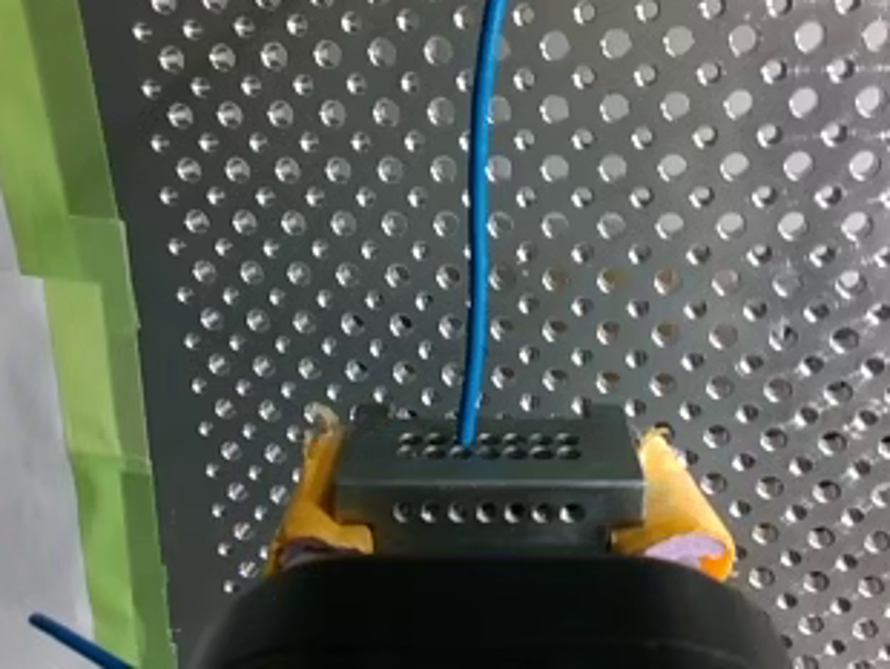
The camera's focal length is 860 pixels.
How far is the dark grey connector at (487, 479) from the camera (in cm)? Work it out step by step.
Physical size ≈ 4.1 cm
Edge pixels: (334, 479), (641, 479)
Apparent size = 641 - 334 = 307 px
Distance = focal length * physical size / apparent size = 860 * 4.1 / 307 = 11.5 cm
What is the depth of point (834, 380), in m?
0.31
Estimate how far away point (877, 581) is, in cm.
33.4
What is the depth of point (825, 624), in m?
0.34
